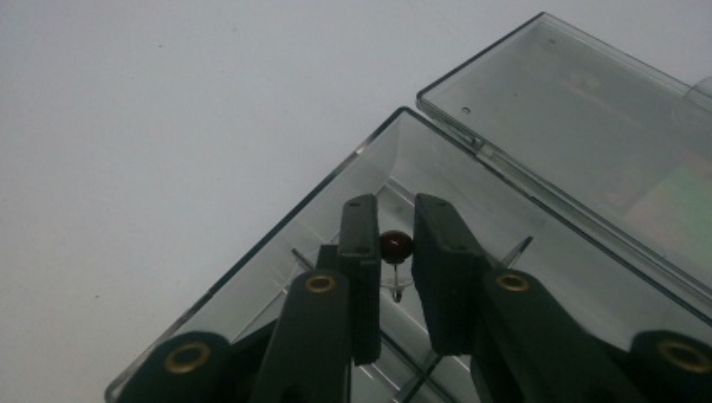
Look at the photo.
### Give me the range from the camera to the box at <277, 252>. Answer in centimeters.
14.9 cm

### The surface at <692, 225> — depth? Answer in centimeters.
15.1 cm

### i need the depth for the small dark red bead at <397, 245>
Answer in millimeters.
97 mm

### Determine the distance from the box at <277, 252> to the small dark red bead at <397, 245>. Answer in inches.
2.7 in

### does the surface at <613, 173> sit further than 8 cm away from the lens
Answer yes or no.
Yes

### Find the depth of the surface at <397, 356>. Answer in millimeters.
134 mm

